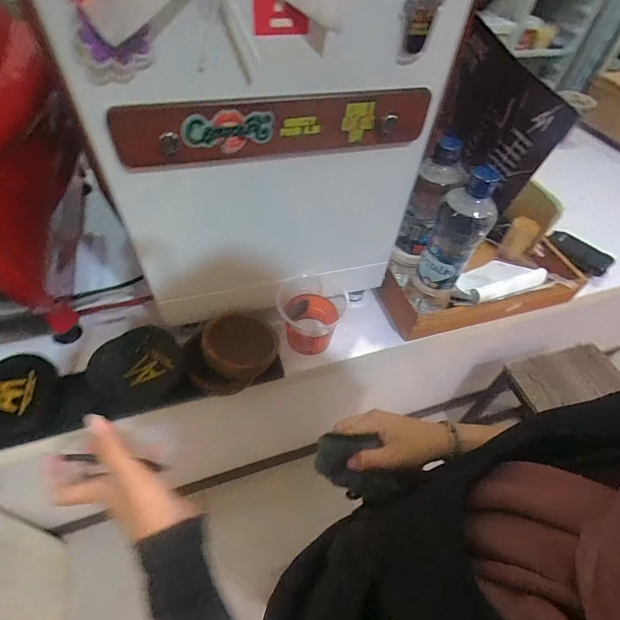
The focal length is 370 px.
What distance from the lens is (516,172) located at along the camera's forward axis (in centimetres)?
41.7

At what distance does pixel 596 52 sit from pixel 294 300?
5.948 ft

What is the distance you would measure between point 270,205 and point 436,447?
1.018 ft

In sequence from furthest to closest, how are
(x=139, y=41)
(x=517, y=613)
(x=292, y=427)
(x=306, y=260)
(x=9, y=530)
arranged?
(x=292, y=427) > (x=9, y=530) > (x=306, y=260) > (x=139, y=41) > (x=517, y=613)

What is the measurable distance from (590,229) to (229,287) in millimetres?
934

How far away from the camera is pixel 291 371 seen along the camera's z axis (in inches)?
21.15

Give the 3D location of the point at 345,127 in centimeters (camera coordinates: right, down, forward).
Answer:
(3.4, -17.1, 35.1)

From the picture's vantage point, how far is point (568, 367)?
1011 mm

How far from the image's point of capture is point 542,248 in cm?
68.9

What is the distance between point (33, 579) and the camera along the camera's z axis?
86.1cm

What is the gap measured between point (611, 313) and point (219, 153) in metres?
1.689

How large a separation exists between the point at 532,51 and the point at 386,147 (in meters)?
1.772

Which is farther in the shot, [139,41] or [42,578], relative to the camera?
[42,578]

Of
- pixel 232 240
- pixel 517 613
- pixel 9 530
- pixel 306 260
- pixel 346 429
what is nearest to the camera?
pixel 517 613

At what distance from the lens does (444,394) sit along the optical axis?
4.618ft

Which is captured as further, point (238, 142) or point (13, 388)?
point (13, 388)

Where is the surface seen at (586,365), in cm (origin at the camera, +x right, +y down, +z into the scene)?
(74.0, 15.0, 100.2)

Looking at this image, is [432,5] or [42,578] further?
[42,578]

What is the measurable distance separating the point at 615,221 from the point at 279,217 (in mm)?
923

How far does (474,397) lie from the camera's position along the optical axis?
1395 mm

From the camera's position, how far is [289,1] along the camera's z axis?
0.272 metres

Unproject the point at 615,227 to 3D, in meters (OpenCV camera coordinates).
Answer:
(0.753, -0.204, 0.921)

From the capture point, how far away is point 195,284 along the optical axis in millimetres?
458
